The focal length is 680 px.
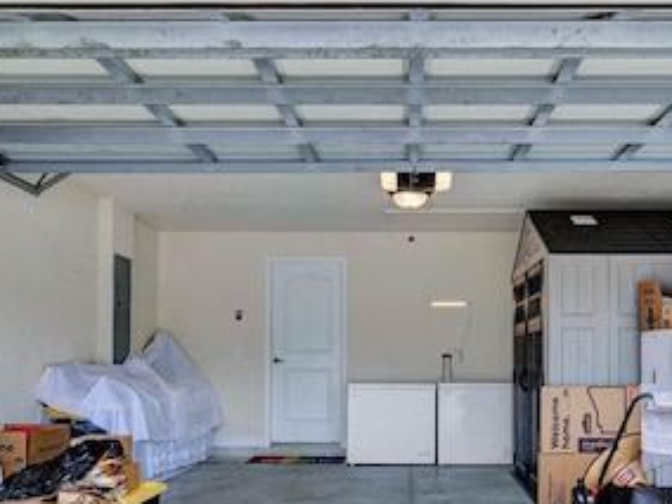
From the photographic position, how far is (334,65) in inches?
123

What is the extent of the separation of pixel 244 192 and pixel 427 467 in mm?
3105

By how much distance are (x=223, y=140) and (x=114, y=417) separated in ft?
8.53

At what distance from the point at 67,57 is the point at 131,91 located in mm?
481

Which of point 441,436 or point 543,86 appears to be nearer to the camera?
point 543,86

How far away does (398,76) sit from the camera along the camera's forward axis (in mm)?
3224

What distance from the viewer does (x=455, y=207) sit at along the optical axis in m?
6.35

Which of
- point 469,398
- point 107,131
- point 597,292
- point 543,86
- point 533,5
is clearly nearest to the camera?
point 533,5

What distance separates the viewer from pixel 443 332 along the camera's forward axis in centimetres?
749

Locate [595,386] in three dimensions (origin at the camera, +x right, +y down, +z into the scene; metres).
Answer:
(1.96, 1.02, 4.85)

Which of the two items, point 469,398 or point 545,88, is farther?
point 469,398

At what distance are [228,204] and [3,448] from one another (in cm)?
323

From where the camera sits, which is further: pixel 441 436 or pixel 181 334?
pixel 181 334

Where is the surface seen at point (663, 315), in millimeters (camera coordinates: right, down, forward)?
(2301, 451, 4512)

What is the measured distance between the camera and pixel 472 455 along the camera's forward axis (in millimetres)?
6351

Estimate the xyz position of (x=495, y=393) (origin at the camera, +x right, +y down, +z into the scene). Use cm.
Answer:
(159, 141, 642)

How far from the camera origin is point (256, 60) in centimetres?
300

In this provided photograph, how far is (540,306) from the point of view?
543 cm

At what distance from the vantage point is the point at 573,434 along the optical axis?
15.2 ft

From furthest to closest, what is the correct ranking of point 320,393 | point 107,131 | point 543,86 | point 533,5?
point 320,393 > point 107,131 > point 543,86 > point 533,5

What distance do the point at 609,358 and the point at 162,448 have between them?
392cm

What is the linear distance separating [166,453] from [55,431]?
2.02 metres

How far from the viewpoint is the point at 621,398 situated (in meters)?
4.65
